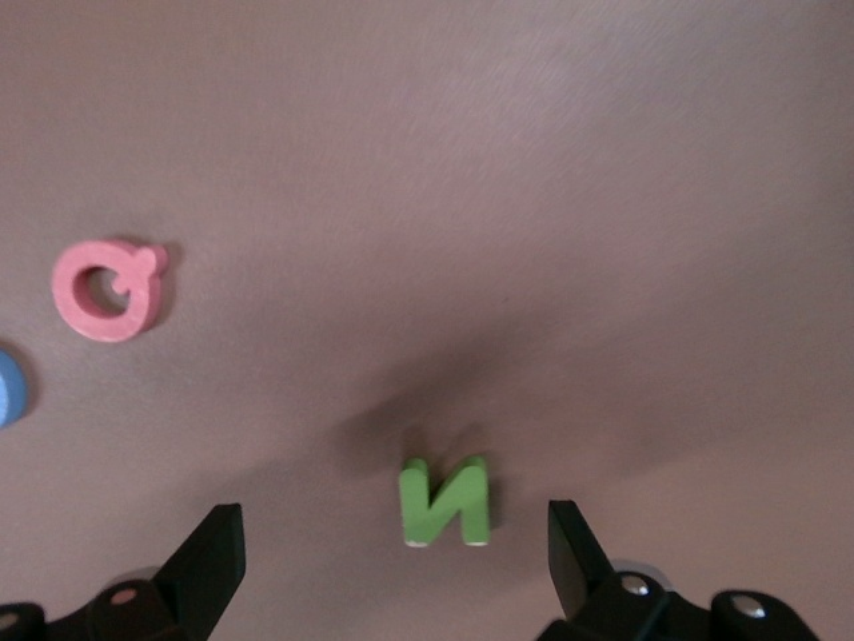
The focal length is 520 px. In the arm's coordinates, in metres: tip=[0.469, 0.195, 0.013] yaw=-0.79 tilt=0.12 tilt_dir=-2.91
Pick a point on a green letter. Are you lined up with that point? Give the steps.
Green letter: at (463, 494)
Spot straight below the gripper: (399, 493)
Gap right in the image ≈ 0.021 m
Gap up in the image ≈ -0.001 m
Image right, in the arm's axes = (cos(yaw), sin(yaw)) = (cos(-0.79), sin(-0.79)) = (0.704, -0.710)
Image up, in the arm's axes = (-sin(yaw), cos(yaw)) = (0.710, 0.704)
Move = gap right × image right + gap up × image up = 0.021 × (0.704, -0.710) + (-0.001) × (0.710, 0.704) = (0.014, -0.016) m
Goal = tip + move = (0.469, 0.195) + (0.014, -0.016) = (0.483, 0.179) m
Length of the move = √(0.014² + (-0.016)²) = 0.021 m
Lined up (within 0.02 m)? 0.021 ≥ 0.02, so no
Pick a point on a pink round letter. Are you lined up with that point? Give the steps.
Pink round letter: at (138, 266)
Spot straight below the gripper: (399, 493)
Gap right in the image ≈ -0.080 m
Gap up in the image ≈ 0.077 m
Image right, in the arm's axes = (cos(yaw), sin(yaw)) = (cos(-0.79), sin(-0.79)) = (0.704, -0.710)
Image up, in the arm's axes = (-sin(yaw), cos(yaw)) = (0.710, 0.704)
Move = gap right × image right + gap up × image up = -0.080 × (0.704, -0.710) + 0.077 × (0.710, 0.704) = (-0.002, 0.111) m
Goal = tip + move = (0.469, 0.195) + (-0.002, 0.111) = (0.467, 0.306) m
Length of the move = √((-0.002)² + 0.111²) = 0.111 m
Lined up (within 0.02 m)? 0.111 ≥ 0.02, so no
